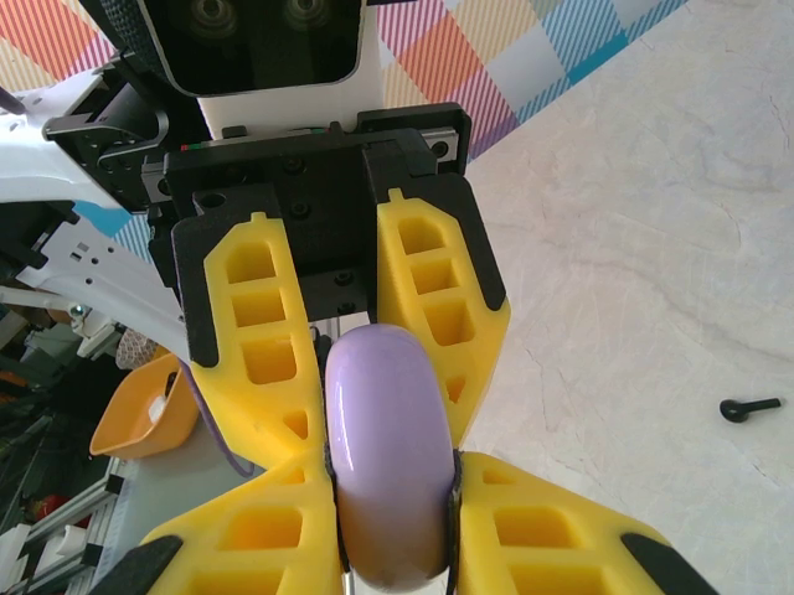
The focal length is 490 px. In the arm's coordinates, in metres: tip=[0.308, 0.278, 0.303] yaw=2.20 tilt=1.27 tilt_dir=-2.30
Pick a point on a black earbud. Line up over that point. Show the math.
Black earbud: pixel (748, 408)
Going straight down, the gripper lands at: (398, 482)
Gap right in the picture ≈ 0.077 m
Gap up in the picture ≈ 0.122 m
Picture right, in the arm's axes = (cos(yaw), sin(yaw)) = (cos(2.20), sin(2.20)) = (-0.589, 0.808)
Picture up, in the arm's axes = (-sin(yaw), cos(yaw)) = (-0.808, -0.589)
Move = gap right × picture right + gap up × picture up = 0.077 × (-0.589, 0.808) + 0.122 × (-0.808, -0.589) = (-0.144, -0.010) m
Target = tip + move = (0.308, 0.278) + (-0.144, -0.010) = (0.164, 0.268) m
Length of the move = √((-0.144)² + (-0.010)²) = 0.144 m
Lined up before the move (within 0.02 m)? 0.144 ≥ 0.02, so no
